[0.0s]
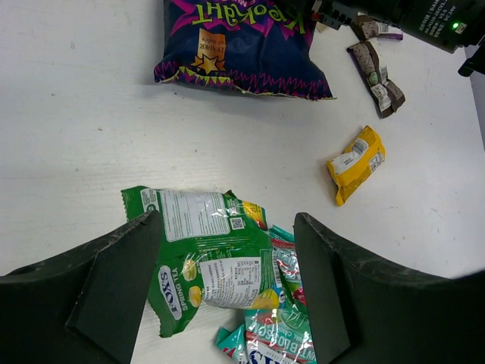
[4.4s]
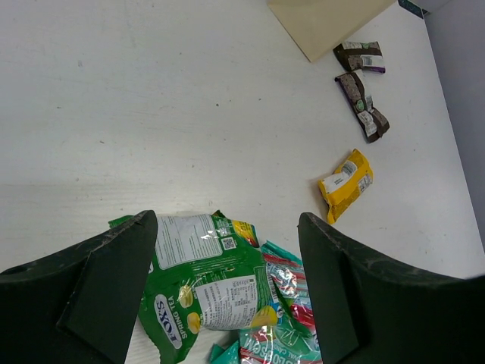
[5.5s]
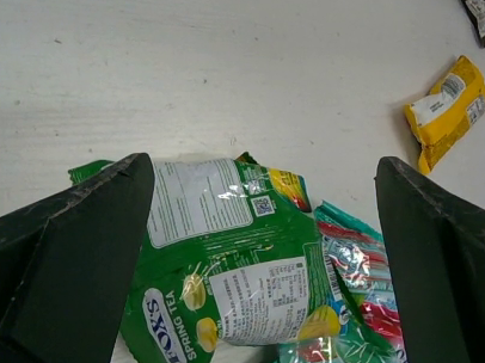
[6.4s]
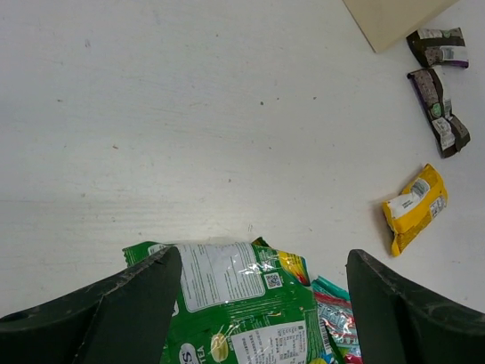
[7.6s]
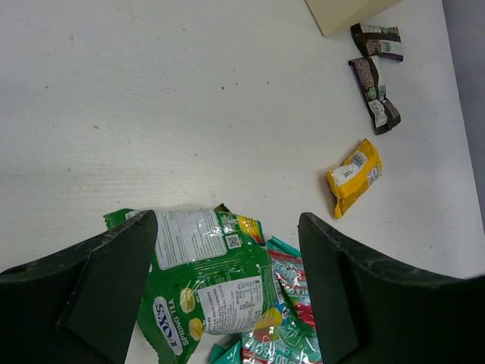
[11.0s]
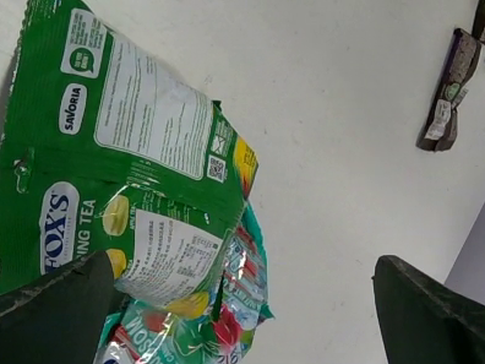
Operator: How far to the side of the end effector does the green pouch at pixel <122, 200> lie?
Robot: 5.2cm left
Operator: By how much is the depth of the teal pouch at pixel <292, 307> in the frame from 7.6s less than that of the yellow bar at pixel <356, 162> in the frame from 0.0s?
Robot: 10.3cm
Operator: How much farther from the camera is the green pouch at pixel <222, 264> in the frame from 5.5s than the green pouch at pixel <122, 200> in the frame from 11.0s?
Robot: 4.5cm
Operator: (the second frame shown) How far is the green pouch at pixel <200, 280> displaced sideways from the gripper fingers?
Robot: 2.5cm left
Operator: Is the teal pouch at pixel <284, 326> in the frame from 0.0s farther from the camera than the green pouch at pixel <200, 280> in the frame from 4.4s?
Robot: yes
